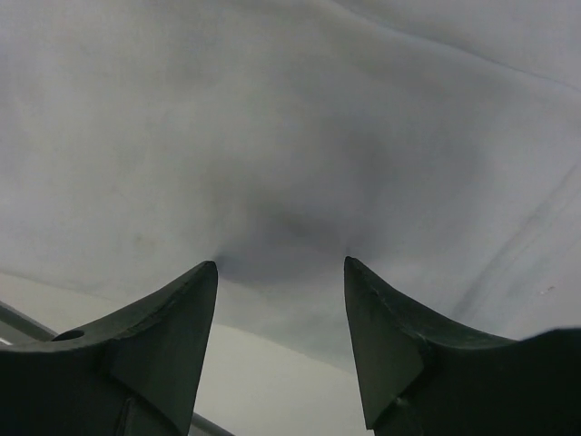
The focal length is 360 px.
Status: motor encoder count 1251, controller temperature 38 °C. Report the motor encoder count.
The motor encoder count is 1251.
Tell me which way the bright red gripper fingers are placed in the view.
The gripper fingers are black, not bright red, and they come in from the bottom left and bottom right.
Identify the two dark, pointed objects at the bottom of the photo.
Gripper fingers
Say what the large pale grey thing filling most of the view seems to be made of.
Fabric
Determine whether the spot near column 290, row 109 or the spot at column 84, row 190 is closer to the camera.
the spot near column 290, row 109
